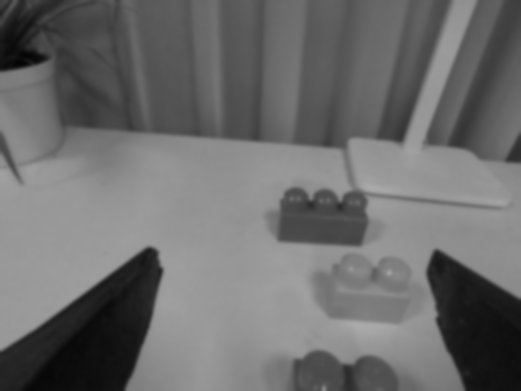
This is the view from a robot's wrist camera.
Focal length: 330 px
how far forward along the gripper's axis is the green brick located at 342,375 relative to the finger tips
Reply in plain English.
4cm forward.
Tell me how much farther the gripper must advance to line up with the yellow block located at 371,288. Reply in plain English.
12cm or so.
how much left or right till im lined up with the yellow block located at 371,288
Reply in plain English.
Roughly 8cm to the right.
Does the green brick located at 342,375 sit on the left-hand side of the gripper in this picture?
nope
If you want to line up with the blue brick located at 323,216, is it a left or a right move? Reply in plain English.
Right, judging by the image.
